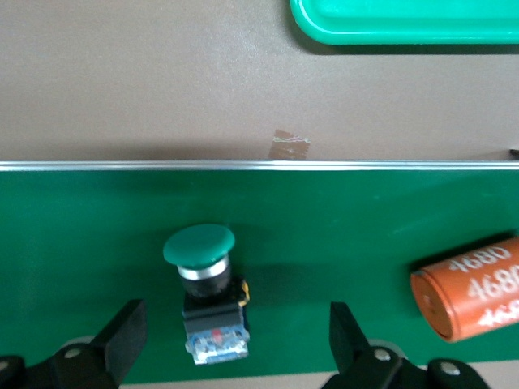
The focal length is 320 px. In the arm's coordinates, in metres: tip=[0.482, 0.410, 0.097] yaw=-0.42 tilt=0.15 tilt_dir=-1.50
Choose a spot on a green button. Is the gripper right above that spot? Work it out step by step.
Green button: pixel (207, 292)
Spot straight below the gripper: (240, 300)
Offset right in the picture ≈ -0.019 m
Offset up in the picture ≈ 0.005 m
Picture right, in the arm's axes = (cos(yaw), sin(yaw)) = (cos(-0.42), sin(-0.42)) = (0.913, -0.408)
Picture up, in the arm's axes = (-sin(yaw), cos(yaw)) = (0.408, 0.913)
Move = offset right × picture right + offset up × picture up = -0.019 × (0.913, -0.408) + 0.005 × (0.408, 0.913) = (-0.015, 0.012) m
Goal = tip + move = (0.482, 0.410) + (-0.015, 0.012) = (0.467, 0.422) m
Distance to move = √((-0.015)² + 0.012²) = 0.019 m
Lined up (within 0.02 m)? 0.019 < 0.02, so yes
